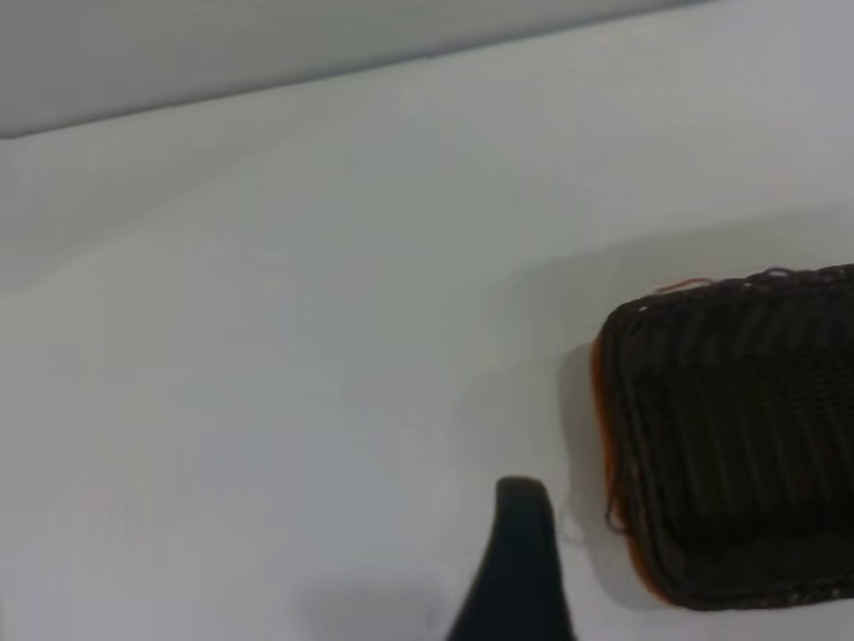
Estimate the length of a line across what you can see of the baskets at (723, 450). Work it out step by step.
Real span ≈ 20.3 cm
Endpoints: (723, 281), (723, 609)
Span in the image = 609 - 281 = 328 px
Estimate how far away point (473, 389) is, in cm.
63.9
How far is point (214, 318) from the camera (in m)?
0.663
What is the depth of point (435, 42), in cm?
75.7
